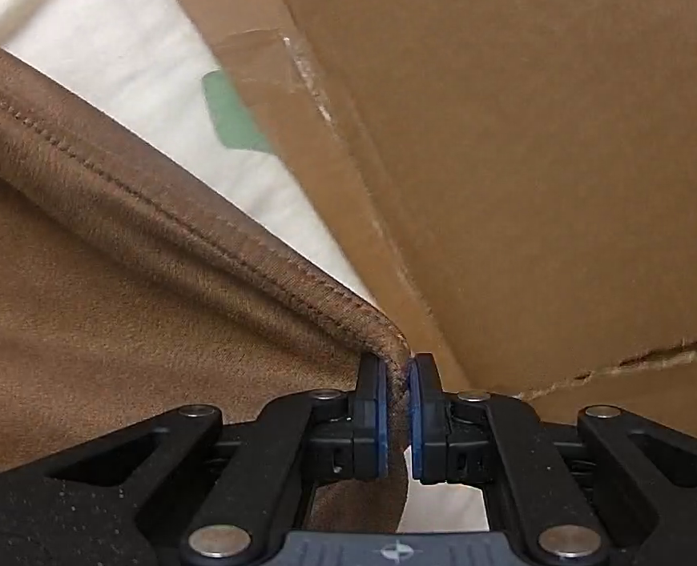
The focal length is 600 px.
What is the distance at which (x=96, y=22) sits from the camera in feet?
0.725

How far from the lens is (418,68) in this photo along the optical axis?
262 mm

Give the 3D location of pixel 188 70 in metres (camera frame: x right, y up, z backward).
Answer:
(-0.069, 0.088, -0.235)

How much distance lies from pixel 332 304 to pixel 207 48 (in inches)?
6.23

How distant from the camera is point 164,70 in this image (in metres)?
0.230

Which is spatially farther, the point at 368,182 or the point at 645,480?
the point at 368,182

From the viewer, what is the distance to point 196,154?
0.227 m

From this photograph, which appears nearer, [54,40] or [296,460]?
[296,460]

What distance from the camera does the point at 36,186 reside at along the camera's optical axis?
13.0cm

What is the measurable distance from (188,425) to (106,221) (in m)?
0.070

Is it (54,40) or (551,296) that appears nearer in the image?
(54,40)

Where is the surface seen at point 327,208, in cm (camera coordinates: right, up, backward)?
(-0.9, 3.2, -25.4)

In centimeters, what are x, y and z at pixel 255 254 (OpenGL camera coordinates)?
(-2.2, 0.7, -14.2)

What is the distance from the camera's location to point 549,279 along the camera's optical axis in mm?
253

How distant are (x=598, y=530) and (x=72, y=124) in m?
0.132

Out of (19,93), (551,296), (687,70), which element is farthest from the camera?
(551,296)

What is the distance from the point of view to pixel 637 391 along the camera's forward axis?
23.4 cm

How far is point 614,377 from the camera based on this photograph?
24.1 cm

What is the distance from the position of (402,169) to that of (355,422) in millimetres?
201

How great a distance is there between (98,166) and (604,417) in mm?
117

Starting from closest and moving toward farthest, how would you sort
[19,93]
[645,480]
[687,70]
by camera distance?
[645,480] < [19,93] < [687,70]

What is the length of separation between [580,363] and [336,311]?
0.155m

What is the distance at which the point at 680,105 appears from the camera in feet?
0.583
